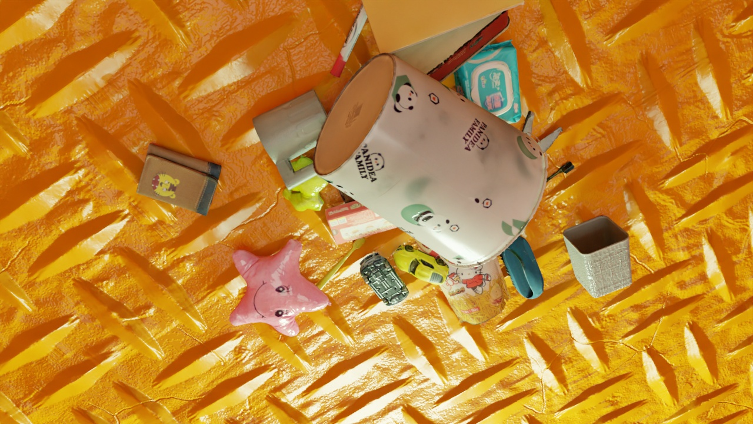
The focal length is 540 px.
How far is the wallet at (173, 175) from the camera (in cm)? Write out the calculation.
Edge pixels: (143, 168), (215, 191)
Physical size across the line of sight: about 12.0 cm
Size in the image = sqrt((215 - 143)^2 + (191 - 168)^2) = 76 px
Distance = focal length * physical size / size in the image = 540 * 12.0 / 76 = 85.3 cm
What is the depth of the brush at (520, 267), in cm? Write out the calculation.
Edge pixels: (513, 242), (536, 298)
Physical size across the line of sight: about 11.1 cm
Size in the image = sqrt((536 - 513)^2 + (298 - 242)^2) = 61 px
Distance = focal length * physical size / size in the image = 540 * 11.1 / 61 = 98.3 cm
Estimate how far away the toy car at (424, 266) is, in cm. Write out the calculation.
Edge pixels: (393, 252), (447, 276)
Physical size across the line of sight: about 10.5 cm
Size in the image = sqrt((447 - 393)^2 + (276 - 252)^2) = 59 px
Distance = focal length * physical size / size in the image = 540 * 10.5 / 59 = 96.1 cm
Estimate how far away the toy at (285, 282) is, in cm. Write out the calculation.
Edge pixels: (238, 304), (330, 304)
Physical size across the line of sight: about 15.9 cm
Size in the image = 330 - 238 = 92 px
Distance = focal length * physical size / size in the image = 540 * 15.9 / 92 = 93.3 cm
